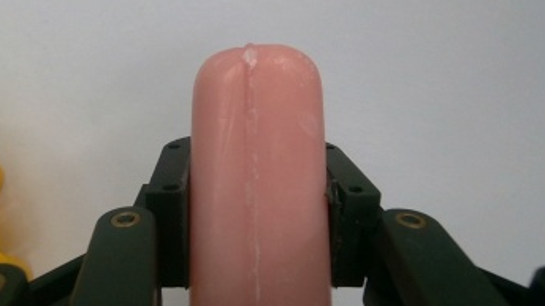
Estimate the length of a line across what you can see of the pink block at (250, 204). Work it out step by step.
Physical size ≈ 3.3 cm
Endpoints: (190, 204), (325, 204)
Size in the image = 325 − 190 = 135 px
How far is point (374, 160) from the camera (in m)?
0.20
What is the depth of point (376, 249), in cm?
7.7
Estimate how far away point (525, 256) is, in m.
0.18
